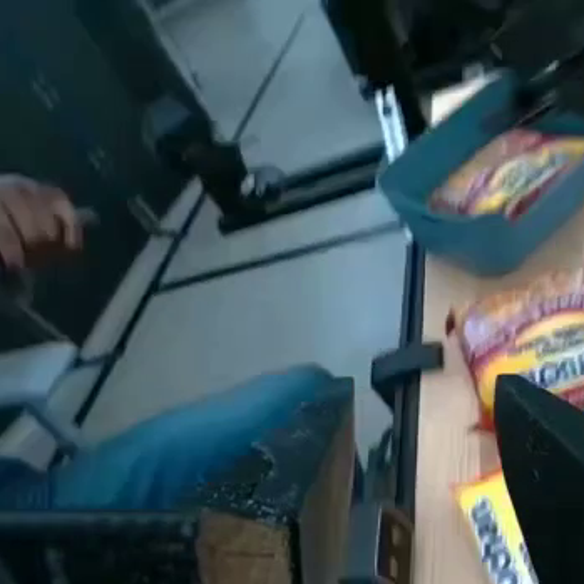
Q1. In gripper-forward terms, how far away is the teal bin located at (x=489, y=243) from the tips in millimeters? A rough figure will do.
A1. 322 millimeters

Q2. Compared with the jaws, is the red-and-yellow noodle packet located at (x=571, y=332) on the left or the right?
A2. right

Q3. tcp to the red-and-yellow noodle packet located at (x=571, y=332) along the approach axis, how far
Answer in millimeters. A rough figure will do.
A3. 220 millimeters

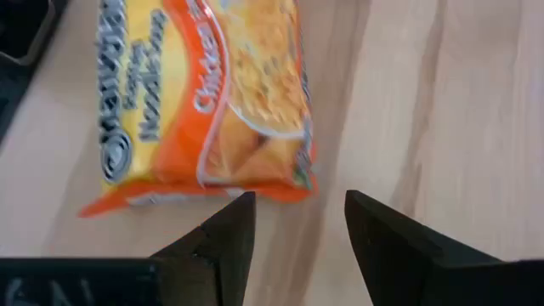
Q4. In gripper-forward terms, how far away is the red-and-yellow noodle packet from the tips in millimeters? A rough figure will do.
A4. 23 millimeters

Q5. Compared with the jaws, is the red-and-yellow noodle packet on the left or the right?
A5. left

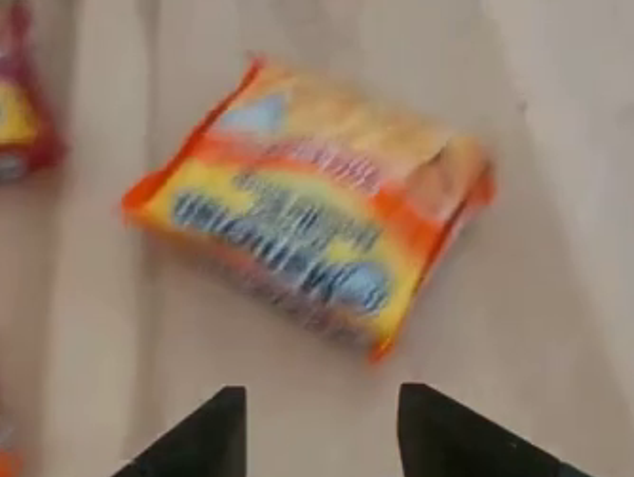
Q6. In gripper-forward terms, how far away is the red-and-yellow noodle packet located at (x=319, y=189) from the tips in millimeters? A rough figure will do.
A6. 158 millimeters

